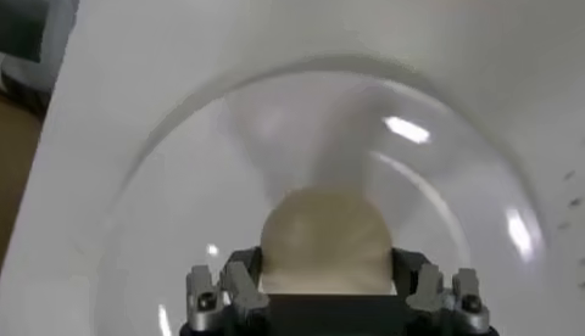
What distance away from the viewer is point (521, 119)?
1.003ft

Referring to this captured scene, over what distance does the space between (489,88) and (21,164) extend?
3.653 feet

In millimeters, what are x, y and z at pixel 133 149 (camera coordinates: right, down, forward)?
(-118, -14, 301)

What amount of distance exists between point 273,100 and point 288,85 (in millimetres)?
14

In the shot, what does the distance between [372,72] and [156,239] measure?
0.202 meters

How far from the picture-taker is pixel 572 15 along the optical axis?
0.306 metres

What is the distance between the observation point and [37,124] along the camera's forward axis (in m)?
1.029

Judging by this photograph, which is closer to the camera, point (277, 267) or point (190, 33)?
point (277, 267)

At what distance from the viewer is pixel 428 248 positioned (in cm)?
29.7

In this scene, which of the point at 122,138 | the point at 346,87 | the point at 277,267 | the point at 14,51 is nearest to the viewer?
the point at 277,267

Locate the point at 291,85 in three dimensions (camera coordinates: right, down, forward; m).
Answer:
(0.000, -0.057, 0.277)

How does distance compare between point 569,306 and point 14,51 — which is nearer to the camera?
point 569,306

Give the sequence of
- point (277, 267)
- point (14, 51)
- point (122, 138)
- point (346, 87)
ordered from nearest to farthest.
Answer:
1. point (277, 267)
2. point (346, 87)
3. point (122, 138)
4. point (14, 51)

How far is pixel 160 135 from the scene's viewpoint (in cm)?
30.1

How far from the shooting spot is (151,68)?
0.301 m

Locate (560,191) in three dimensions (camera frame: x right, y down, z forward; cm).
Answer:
(21.2, 1.9, 30.7)

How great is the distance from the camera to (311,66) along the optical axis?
302mm

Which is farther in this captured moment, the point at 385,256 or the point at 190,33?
the point at 190,33

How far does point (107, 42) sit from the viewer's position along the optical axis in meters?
0.300

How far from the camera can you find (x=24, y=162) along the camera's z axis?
1.031 meters

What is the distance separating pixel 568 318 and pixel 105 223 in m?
0.366

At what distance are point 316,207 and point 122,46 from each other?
0.200m

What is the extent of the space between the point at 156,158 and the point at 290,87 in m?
0.105
